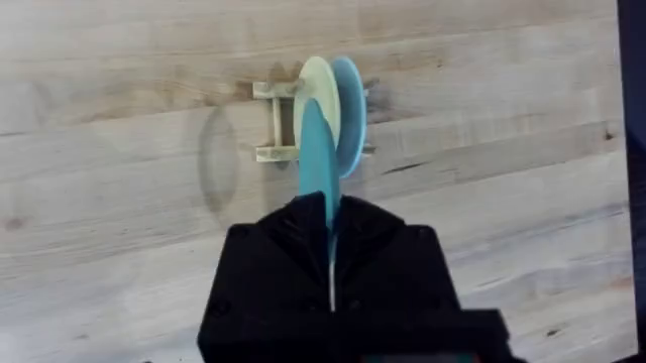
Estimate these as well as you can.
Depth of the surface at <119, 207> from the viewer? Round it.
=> About 37 centimeters.
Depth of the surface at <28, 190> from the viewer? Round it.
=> About 35 centimeters.
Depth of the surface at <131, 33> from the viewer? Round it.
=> About 37 centimeters.
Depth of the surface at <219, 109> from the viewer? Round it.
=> About 39 centimeters.
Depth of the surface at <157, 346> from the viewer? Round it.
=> About 39 centimeters.
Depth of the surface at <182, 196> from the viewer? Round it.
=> About 39 centimeters.
